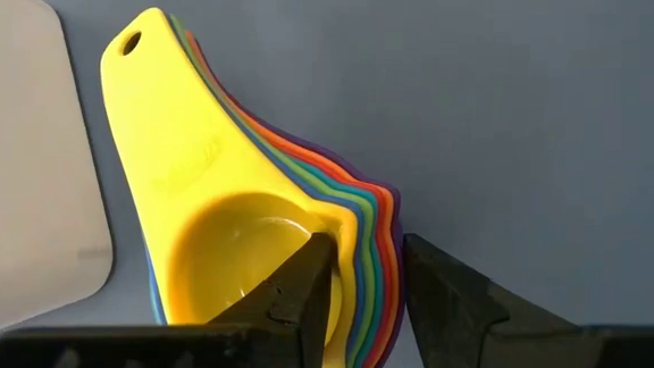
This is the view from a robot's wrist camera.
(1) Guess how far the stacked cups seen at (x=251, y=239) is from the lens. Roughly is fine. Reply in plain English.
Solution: Somewhere near 4 inches.
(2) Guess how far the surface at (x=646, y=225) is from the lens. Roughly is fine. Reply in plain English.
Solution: Somewhere near 5 inches.
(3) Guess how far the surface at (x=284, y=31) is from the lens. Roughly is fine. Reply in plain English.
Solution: Somewhere near 7 inches.
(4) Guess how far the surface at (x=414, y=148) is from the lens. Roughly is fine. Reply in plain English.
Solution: Somewhere near 6 inches.
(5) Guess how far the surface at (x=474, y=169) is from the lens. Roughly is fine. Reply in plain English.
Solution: Somewhere near 6 inches.
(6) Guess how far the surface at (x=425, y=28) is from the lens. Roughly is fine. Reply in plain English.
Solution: Somewhere near 6 inches.
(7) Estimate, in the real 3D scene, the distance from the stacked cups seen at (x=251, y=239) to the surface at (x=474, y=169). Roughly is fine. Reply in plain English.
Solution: They're about 4 inches apart.
